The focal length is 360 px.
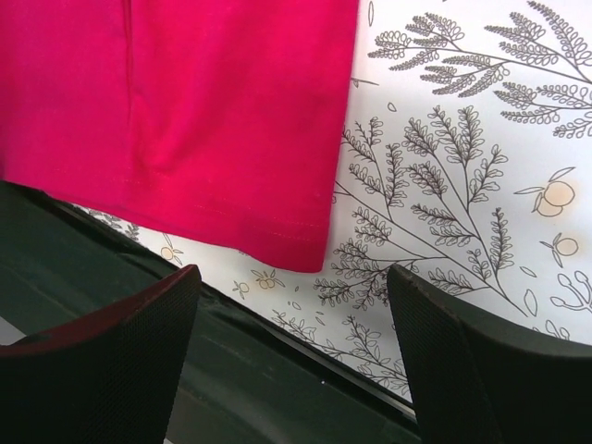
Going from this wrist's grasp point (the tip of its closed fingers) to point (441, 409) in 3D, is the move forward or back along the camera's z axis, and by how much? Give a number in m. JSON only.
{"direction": "back", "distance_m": 0.057}

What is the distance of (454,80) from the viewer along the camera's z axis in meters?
0.133

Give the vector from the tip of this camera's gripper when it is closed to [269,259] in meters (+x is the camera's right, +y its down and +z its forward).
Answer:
(-0.012, -0.003, 0.031)

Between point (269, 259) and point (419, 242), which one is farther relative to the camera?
point (269, 259)

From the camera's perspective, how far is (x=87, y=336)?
0.077 m

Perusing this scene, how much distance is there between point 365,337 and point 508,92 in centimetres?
12.0

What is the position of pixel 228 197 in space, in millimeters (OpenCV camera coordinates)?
(-33, -14, 178)

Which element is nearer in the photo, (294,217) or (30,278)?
(294,217)

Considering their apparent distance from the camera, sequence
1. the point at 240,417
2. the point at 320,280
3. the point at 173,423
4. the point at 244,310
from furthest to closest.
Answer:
the point at 173,423, the point at 240,417, the point at 244,310, the point at 320,280

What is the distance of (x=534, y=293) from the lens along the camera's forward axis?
0.466 feet

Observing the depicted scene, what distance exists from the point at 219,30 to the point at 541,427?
170 millimetres

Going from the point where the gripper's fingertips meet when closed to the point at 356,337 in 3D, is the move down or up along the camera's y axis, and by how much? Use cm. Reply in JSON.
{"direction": "down", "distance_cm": 3.5}

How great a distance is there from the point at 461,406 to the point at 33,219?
284 millimetres

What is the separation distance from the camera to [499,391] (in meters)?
0.066

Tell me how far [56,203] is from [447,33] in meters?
0.247

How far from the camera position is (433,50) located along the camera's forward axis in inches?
5.25

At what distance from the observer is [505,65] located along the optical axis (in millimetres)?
126

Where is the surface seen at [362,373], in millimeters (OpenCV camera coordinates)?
(33, 74, 182)

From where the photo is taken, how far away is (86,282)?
0.248 metres

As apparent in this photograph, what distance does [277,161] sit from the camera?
0.163 meters

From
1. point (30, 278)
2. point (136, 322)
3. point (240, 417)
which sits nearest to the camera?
point (136, 322)

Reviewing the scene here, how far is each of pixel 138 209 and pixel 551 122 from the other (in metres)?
0.190

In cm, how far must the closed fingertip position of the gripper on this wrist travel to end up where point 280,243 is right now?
2.8

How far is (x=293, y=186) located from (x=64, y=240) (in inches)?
7.08

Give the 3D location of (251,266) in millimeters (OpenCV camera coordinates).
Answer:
(-24, 21, 190)

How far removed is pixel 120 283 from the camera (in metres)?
0.235

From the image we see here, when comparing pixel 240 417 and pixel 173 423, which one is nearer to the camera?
pixel 240 417
